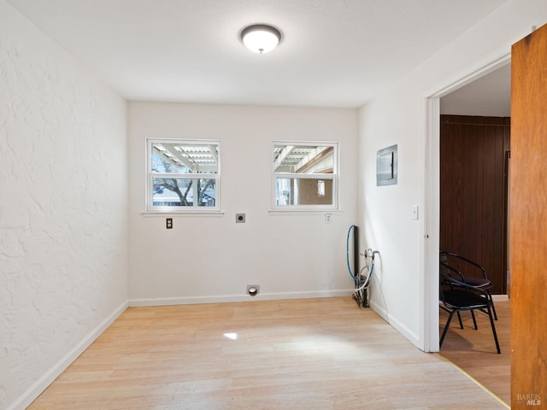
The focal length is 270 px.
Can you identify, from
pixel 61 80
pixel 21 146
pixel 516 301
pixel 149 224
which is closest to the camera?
pixel 516 301

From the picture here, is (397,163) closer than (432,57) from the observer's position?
No

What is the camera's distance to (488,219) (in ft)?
11.5

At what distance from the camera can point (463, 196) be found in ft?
11.3

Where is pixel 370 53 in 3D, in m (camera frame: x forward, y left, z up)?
(2.14, -0.78, 1.21)

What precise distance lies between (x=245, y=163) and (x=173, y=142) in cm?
93

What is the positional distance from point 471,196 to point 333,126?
6.53 ft

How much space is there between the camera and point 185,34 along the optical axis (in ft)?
6.17

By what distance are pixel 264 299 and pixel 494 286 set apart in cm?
302

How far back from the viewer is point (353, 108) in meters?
3.49

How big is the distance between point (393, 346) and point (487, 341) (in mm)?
913

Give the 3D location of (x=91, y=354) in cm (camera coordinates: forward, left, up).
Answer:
(221, 151, -124)

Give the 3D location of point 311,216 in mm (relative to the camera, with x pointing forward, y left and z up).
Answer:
(3482, -495, -150)

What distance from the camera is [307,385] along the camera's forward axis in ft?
6.03

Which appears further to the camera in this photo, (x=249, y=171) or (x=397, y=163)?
(x=249, y=171)

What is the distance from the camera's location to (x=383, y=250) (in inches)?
116

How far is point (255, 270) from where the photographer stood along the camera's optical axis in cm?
340

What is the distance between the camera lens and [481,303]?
88.7 inches

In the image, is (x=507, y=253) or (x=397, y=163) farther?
(x=507, y=253)

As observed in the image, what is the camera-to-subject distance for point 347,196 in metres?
3.55

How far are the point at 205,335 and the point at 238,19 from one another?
8.51ft

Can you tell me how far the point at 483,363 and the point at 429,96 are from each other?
7.11 ft

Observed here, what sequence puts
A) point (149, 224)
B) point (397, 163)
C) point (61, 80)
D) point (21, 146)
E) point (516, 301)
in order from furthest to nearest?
point (149, 224)
point (397, 163)
point (61, 80)
point (21, 146)
point (516, 301)
